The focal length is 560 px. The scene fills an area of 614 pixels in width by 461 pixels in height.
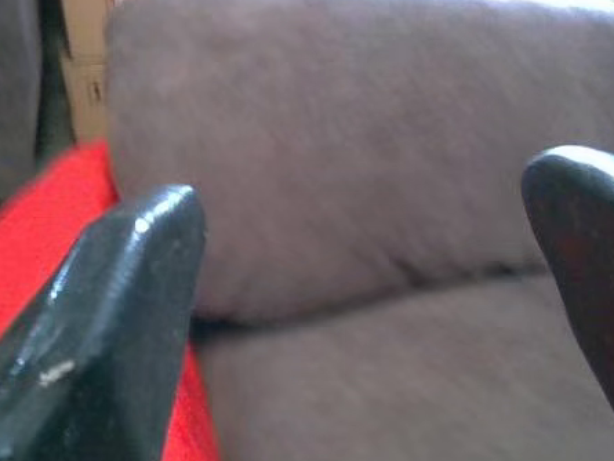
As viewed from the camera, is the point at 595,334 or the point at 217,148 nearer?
the point at 595,334

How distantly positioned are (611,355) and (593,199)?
22mm

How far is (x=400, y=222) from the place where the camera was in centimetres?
31.9

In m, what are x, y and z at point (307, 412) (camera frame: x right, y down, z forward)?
(-0.001, 0.090, 0.283)

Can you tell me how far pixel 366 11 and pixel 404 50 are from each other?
3.7cm

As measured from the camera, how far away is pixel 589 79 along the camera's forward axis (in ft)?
1.234

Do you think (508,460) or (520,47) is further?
(520,47)

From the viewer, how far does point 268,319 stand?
1.061ft

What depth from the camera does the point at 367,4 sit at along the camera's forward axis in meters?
0.352

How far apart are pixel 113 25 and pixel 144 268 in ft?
1.135

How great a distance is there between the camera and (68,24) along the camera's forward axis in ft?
3.052

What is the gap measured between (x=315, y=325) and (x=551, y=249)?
0.779 feet

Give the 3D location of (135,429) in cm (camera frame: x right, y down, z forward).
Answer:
(-2.0, 2.3, 6.6)

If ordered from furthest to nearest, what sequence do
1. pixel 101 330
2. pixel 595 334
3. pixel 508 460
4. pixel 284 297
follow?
pixel 284 297
pixel 508 460
pixel 595 334
pixel 101 330

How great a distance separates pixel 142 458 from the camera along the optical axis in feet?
0.225

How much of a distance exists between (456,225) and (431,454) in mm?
131

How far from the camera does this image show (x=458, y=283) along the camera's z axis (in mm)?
347

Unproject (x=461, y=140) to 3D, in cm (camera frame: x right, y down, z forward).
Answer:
(9.1, -5.3, 33.0)

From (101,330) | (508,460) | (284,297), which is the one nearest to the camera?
(101,330)

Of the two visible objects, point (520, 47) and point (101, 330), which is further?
point (520, 47)

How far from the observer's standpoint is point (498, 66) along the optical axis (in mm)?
354

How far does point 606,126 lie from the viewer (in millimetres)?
370

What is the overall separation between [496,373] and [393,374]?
0.171 ft
